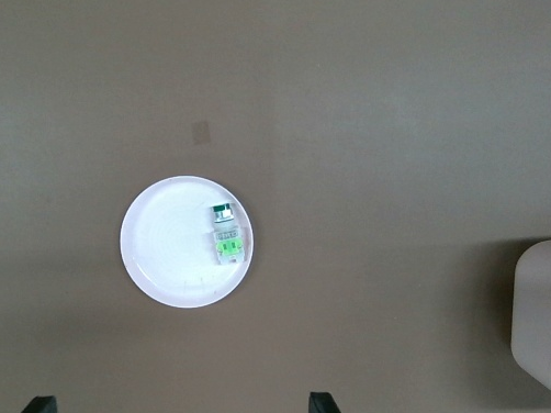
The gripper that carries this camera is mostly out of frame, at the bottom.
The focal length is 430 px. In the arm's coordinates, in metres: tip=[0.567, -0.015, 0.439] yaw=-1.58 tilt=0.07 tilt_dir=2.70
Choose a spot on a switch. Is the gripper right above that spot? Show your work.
Switch: pixel (228, 237)
Going straight down, the gripper lands at: (215, 240)
Gap right in the picture ~ 0.019 m
Gap up in the picture ~ 0.004 m
Picture right, in the arm's axes = (cos(yaw), sin(yaw)) = (cos(-1.58), sin(-1.58)) = (-0.009, -1.000)
Picture up, in the arm's axes = (-sin(yaw), cos(yaw)) = (1.000, -0.009)
Move = gap right * picture right + gap up * picture up = 0.019 * (-0.009, -1.000) + 0.004 * (1.000, -0.009) = (0.004, -0.019) m
Target = tip + move = (0.567, -0.015) + (0.004, -0.019) = (0.571, -0.034) m
Length of the move = sqrt(0.004**2 + (-0.019)**2) = 0.019 m
Lined up (within 0.02 m)? 0.019 < 0.02, so yes
